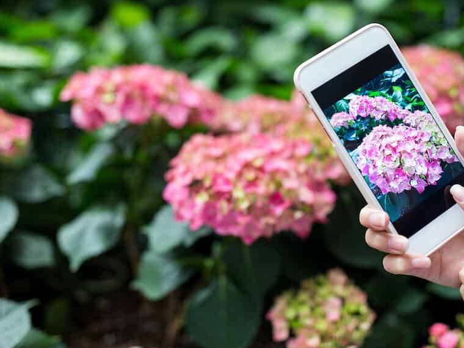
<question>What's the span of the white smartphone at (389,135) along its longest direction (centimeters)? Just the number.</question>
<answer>14.9</answer>
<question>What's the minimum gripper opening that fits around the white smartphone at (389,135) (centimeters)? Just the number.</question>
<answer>7.0</answer>
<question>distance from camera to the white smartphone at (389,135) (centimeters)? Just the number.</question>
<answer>53.8</answer>
